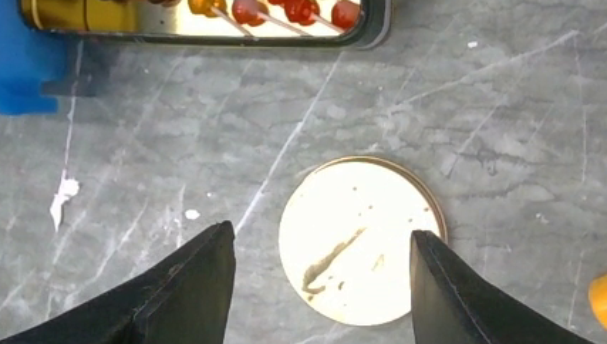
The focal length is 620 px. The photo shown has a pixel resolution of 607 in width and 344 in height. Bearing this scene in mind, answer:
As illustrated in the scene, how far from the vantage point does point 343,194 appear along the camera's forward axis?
0.995 feet

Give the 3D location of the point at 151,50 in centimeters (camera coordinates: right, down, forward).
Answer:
(-8.2, -6.6, 33.9)

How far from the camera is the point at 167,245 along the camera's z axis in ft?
1.146

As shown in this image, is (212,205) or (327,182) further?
(212,205)

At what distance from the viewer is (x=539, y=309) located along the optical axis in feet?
0.949

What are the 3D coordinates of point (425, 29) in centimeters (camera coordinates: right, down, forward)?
(5.9, -6.9, 29.2)

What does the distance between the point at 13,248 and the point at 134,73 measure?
135 mm

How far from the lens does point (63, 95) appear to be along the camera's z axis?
36.0cm

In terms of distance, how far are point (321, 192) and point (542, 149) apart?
0.351 feet

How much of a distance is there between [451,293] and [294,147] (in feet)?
0.741

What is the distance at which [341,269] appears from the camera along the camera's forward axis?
1.009 ft

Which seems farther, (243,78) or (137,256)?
(137,256)

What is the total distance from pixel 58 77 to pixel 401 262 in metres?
0.214

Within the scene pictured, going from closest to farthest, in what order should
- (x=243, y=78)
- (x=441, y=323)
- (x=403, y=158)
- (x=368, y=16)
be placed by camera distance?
(x=441, y=323) → (x=368, y=16) → (x=403, y=158) → (x=243, y=78)

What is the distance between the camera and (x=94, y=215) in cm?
36.2

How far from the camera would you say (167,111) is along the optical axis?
34.0 cm

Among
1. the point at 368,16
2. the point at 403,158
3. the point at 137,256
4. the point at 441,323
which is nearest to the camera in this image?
the point at 441,323

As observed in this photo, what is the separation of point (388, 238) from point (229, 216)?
3.51 inches

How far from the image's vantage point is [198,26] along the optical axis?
0.322 meters

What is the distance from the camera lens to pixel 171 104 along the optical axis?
339 millimetres

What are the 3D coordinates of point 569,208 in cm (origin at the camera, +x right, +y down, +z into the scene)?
(12.4, 1.7, 28.0)

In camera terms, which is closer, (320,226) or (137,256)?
(320,226)

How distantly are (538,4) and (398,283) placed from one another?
14.6 cm
